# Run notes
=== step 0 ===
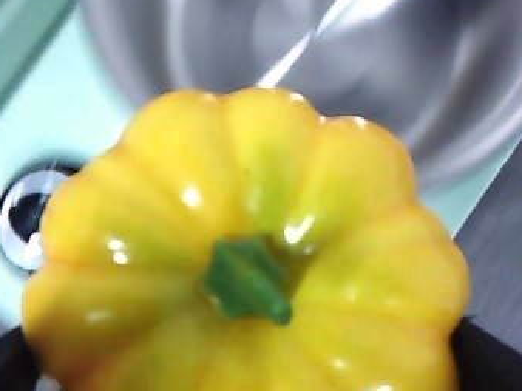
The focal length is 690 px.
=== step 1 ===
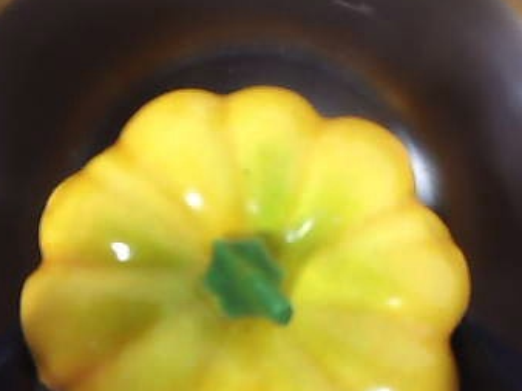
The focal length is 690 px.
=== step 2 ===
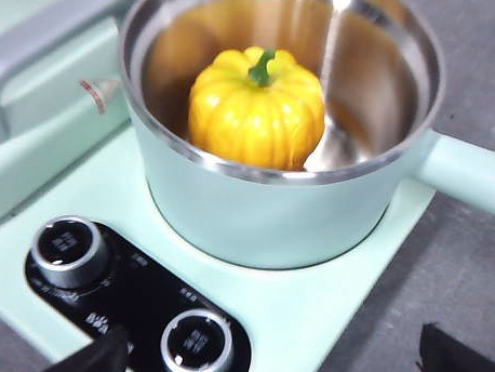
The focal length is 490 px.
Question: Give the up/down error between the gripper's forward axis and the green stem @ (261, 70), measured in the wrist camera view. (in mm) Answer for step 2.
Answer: 55 mm up

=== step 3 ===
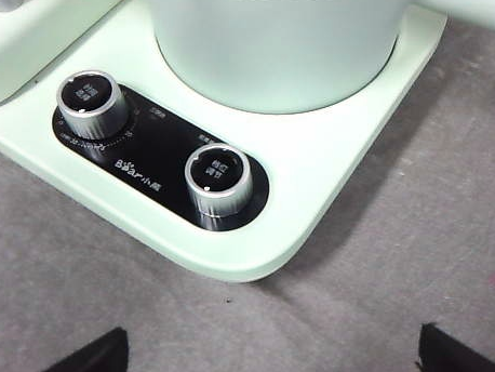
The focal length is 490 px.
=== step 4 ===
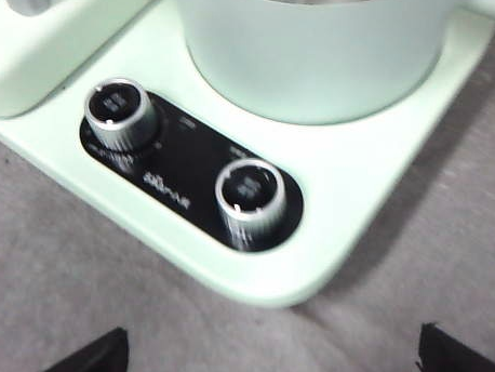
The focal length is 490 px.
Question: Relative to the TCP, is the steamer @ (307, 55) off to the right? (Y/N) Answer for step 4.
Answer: Y

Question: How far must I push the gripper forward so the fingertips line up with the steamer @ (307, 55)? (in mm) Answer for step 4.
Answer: Approximately 129 mm

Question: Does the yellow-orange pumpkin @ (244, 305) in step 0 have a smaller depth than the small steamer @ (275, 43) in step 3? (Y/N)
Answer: Y

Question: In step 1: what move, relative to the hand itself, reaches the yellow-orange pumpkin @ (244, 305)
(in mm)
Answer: 0 mm left, then 20 mm up, then 18 mm back

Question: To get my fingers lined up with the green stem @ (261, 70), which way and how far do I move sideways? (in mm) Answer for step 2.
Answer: 7 mm left

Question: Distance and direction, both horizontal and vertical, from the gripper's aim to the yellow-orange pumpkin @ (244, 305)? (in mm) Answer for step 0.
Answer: 0 mm left, then 18 mm up

